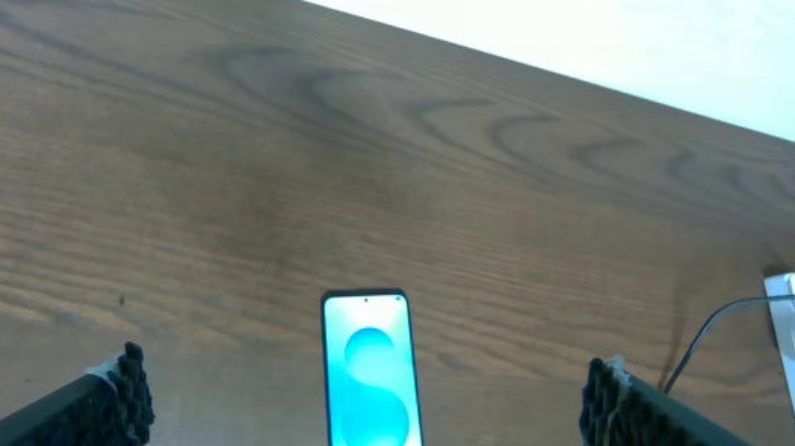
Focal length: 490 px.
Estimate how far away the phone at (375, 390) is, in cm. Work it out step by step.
Physical span ≈ 7.3 cm
Endpoints: (327, 394), (416, 388)
Span in the image = √((416 - 327)² + (394 - 388)²) = 89 px
Distance from the camera = focal length · physical span / span in the image = 490 · 7.3 / 89 = 40.2 cm
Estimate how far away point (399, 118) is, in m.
0.494
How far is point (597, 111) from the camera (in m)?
0.581
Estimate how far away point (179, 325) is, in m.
0.373
